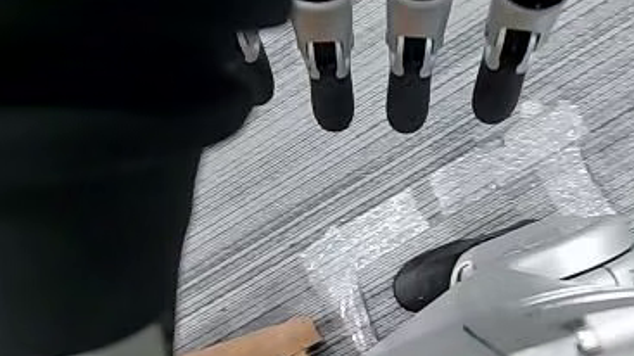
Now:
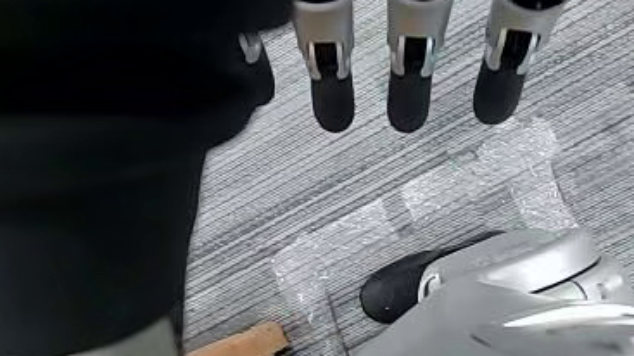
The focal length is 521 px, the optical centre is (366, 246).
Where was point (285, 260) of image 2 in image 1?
[316, 254]
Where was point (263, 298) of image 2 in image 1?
[295, 293]
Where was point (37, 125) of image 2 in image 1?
on the gripper
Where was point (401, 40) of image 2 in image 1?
on the gripper
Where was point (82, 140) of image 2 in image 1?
on the gripper
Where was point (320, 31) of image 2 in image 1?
on the gripper
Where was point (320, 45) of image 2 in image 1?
on the gripper
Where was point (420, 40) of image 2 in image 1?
on the gripper
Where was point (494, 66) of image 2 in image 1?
on the gripper
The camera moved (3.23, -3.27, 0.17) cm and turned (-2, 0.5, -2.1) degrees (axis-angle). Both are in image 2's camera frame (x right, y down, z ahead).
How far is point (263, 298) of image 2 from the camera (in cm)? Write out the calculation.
In image 1: (295, 293)
Lens distortion: small
Corrected for the turn = (295, 293) rotated by (2, -0.5, 2.1) degrees = (289, 272)
Shift in x = 289 - 263 = 26 px
Pixels from centre = 289 - 366 = -77 px
Depth = (focal length * move right - pixels from centre * move ahead) / shift = (521 * 3.23 - (-77) * 0.17) / 26 = (1682.83 - (-13.09)) / 26 = 1695.92 / 26 = 65.2 cm
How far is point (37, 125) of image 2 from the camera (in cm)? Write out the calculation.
In image 1: it moves with the camera, so can't triangulate
Depth by eye: about 4.7 cm
